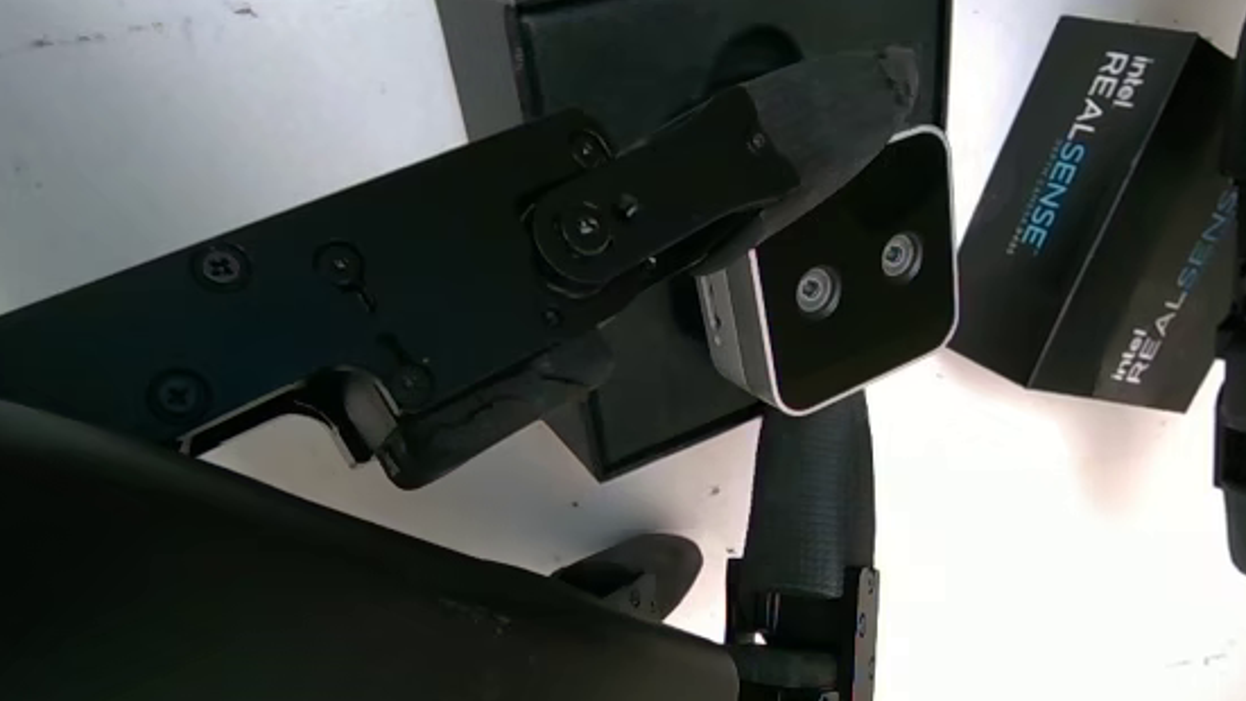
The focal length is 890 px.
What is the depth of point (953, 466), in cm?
30.0
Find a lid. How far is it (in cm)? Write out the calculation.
Location: (1100, 218)
Opposite edges: (1079, 397), (1140, 25)
Apparent size = sqrt((1140 - 1079)^2 + (397 - 25)^2) = 377 px
Actual size: about 9.8 cm
Depth = focal length * actual size / apparent size = 890 * 9.8 / 377 = 23.1 cm
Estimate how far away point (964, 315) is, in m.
0.253
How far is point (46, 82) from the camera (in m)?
0.135
